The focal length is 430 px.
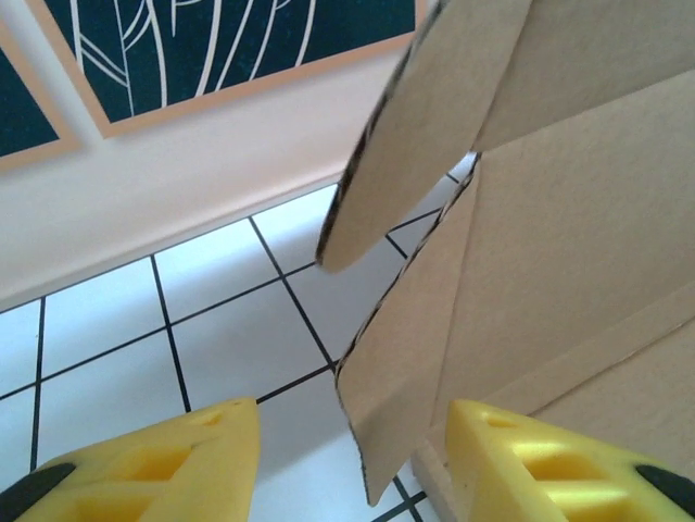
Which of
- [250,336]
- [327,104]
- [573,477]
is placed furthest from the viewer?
[327,104]

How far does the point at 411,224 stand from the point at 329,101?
159 mm

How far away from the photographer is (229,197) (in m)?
0.451

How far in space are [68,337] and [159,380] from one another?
0.336ft

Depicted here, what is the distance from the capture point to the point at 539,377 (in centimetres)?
23.9

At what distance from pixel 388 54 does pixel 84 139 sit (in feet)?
0.979

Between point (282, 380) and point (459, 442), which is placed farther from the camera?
point (282, 380)

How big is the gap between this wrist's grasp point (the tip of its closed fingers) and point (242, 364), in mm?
231

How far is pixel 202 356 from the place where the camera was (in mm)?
319

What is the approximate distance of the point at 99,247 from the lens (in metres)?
0.423

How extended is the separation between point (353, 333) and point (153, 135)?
0.255 meters

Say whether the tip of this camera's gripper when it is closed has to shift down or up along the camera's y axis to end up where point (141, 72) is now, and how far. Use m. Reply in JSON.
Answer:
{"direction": "up", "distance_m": 0.193}

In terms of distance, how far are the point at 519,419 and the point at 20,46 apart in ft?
1.318

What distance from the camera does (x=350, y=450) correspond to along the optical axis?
25.6cm

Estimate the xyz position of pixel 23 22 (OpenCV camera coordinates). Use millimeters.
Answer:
(-230, -172, 304)

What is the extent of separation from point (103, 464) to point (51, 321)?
0.369 metres

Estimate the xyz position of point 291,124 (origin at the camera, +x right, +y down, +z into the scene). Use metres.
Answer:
(-0.055, -0.142, 0.438)

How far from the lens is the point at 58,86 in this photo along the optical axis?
0.335 metres

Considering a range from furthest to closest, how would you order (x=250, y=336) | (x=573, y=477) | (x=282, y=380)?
(x=250, y=336)
(x=282, y=380)
(x=573, y=477)

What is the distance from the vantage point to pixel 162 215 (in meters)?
0.433

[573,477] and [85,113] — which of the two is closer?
[573,477]

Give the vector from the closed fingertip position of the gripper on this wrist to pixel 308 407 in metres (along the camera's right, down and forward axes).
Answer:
(-0.025, 0.059, 0.185)

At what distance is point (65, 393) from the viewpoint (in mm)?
310

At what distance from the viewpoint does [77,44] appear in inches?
12.78

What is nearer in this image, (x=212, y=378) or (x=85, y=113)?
(x=212, y=378)

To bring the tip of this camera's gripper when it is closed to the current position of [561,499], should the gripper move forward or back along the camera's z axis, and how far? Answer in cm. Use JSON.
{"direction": "back", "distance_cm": 3.6}

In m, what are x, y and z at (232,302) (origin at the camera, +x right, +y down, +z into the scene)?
(-0.092, 0.032, 0.353)
